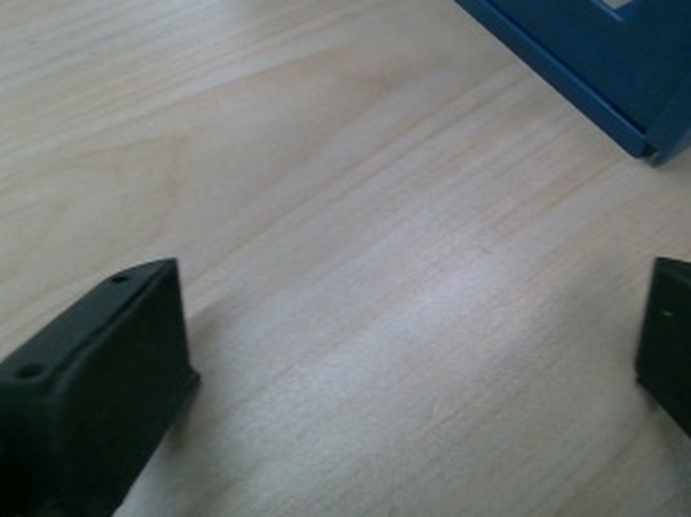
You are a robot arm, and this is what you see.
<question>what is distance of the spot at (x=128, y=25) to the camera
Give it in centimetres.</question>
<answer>14.5</answer>
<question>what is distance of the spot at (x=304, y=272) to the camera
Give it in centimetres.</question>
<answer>11.1</answer>
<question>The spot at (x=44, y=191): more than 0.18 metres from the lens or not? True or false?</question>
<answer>False</answer>
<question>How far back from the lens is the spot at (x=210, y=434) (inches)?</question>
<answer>3.8</answer>
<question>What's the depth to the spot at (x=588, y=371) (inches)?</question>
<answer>3.9</answer>
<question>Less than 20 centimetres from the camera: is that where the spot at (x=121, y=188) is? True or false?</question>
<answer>True</answer>
